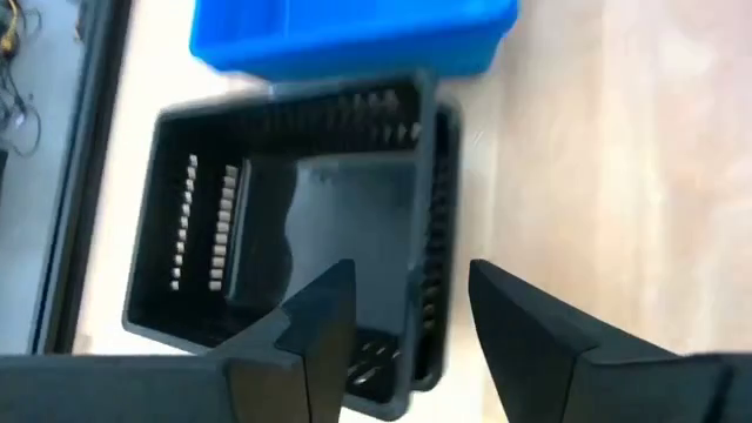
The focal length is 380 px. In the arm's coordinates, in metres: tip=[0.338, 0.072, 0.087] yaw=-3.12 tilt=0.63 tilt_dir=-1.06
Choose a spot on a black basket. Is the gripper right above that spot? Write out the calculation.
Black basket: pixel (282, 223)
Spot straight below the gripper: (435, 284)
Error right in the image: about -0.101 m
Error up in the image: about 0.038 m
Image right, in the arm's axes = (cos(yaw), sin(yaw)) = (cos(-3.12), sin(-3.12)) = (-1.000, -0.022)
Image up, in the arm's axes = (-sin(yaw), cos(yaw)) = (0.022, -1.000)
Move = error right * image right + error up * image up = -0.101 * (-1.000, -0.022) + 0.038 * (0.022, -1.000) = (0.102, -0.036) m
Target = tip + move = (0.338, 0.072) + (0.102, -0.036) = (0.440, 0.036) m
Distance to move = sqrt(0.102^2 + (-0.036)^2) = 0.108 m
Lined up (within 0.02 m)? 0.108 >= 0.02, so no
